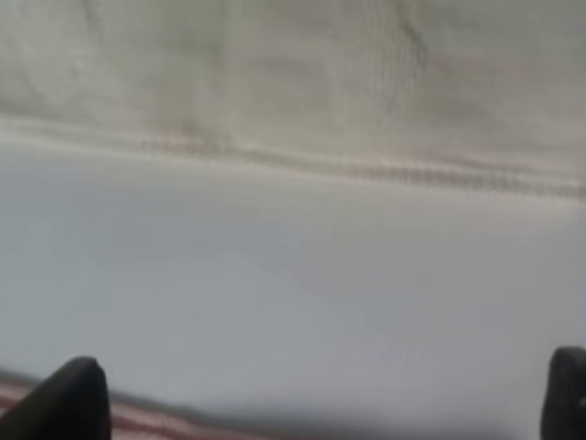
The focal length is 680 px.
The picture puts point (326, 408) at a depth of 21.0 cm.
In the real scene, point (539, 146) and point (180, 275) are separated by 11.2 cm, point to point.
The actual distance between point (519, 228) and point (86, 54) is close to 13.7 cm.
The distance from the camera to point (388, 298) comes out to 20.4 cm.
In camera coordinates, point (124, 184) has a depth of 20.5 cm.
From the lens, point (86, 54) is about 20.1 cm away.
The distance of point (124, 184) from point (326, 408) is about 9.2 cm.
